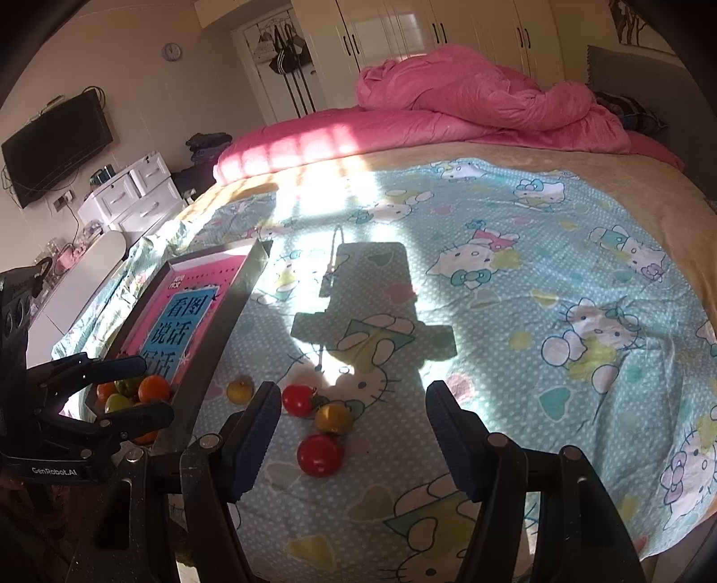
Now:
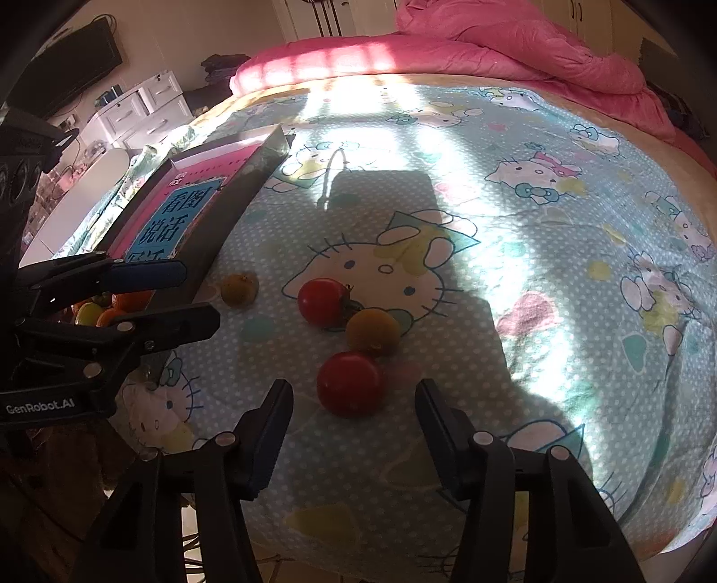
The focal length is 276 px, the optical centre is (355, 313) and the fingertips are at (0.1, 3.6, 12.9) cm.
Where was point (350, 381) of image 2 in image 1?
[317, 454]
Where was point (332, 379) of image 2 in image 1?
[306, 453]
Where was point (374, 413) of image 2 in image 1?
[337, 473]
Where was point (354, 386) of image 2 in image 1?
[319, 457]
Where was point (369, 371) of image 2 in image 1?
[331, 447]
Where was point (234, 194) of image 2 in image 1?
[227, 307]
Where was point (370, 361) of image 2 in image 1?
[330, 440]
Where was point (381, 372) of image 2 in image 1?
[339, 447]
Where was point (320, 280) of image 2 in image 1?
[296, 385]
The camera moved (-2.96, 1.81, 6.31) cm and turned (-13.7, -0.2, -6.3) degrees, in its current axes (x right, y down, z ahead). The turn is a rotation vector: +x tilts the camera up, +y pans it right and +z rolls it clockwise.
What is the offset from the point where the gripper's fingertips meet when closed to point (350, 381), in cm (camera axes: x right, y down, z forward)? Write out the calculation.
Same point in image 1: (317, 454)
Lens distortion: too large to triangulate
Depth by eye ≈ 11.3 cm
Right of the camera = (x − centre x) × depth ÷ focal length = (350 − 355) × 11.3 ÷ 276 = -0.2 cm
Down from the camera = (y − centre y) × depth ÷ focal length = (381 − 313) × 11.3 ÷ 276 = 2.8 cm
Offset = (right, down, depth) − fingertips = (-0.2, 2.8, 11.3) − (0.1, 3.6, 12.9) = (-0.3, -0.8, -1.6) cm
Between the fingers? maybe
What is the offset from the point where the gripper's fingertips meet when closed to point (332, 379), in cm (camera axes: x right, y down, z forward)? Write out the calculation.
Same point in image 1: (306, 453)
Lens distortion: too large to triangulate
Depth by eye ≈ 11.5 cm
Right of the camera = (x − centre x) × depth ÷ focal length = (332 − 355) × 11.5 ÷ 276 = -1.0 cm
Down from the camera = (y − centre y) × depth ÷ focal length = (379 − 313) × 11.5 ÷ 276 = 2.8 cm
Offset = (right, down, depth) − fingertips = (-1.0, 2.8, 11.5) − (0.1, 3.6, 12.9) = (-1.1, -0.8, -1.4) cm
Between the fingers? maybe
